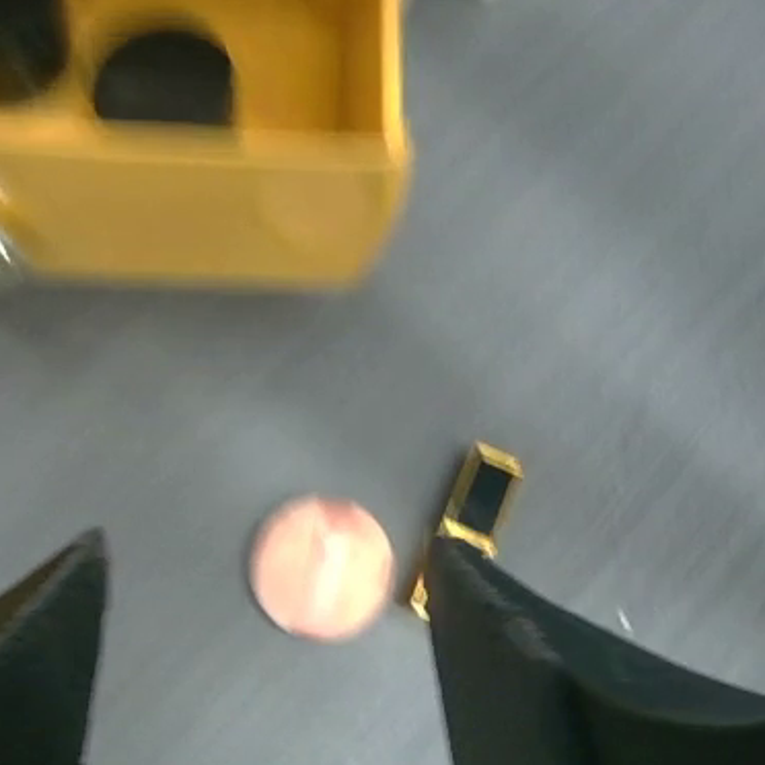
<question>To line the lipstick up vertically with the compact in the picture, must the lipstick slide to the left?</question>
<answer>yes</answer>
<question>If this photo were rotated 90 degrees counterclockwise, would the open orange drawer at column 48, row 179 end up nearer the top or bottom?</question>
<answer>bottom</answer>
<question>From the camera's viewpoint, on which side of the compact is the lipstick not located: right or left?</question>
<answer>left</answer>
